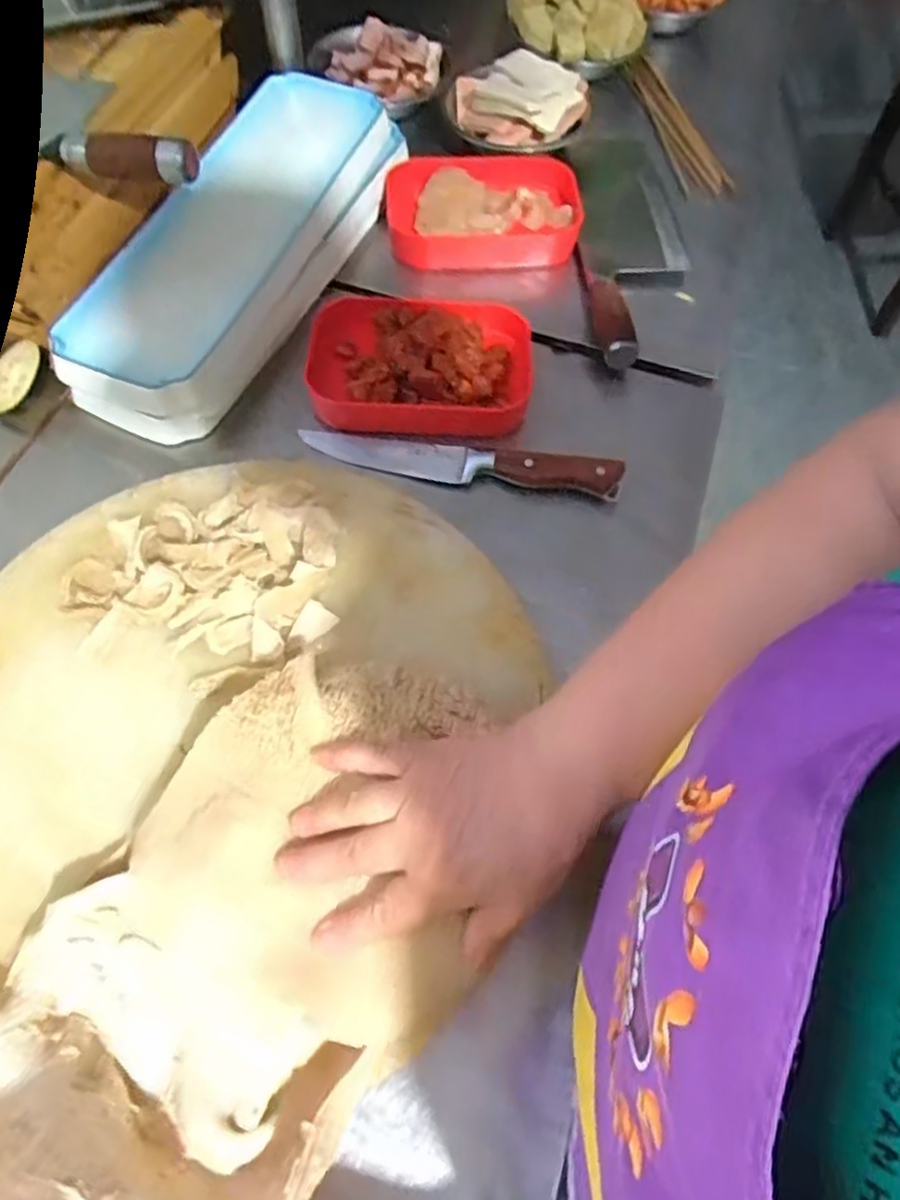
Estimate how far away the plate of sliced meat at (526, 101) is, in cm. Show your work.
Opposite edges: (447, 101), (589, 101)
True size ~ 14.8 cm
Size in the image = 589 - 447 = 142 px
Focal length ~ 710 px
Distance from the camera = focal length * true size / size in the image = 710 * 14.8 / 142 = 74.0 cm
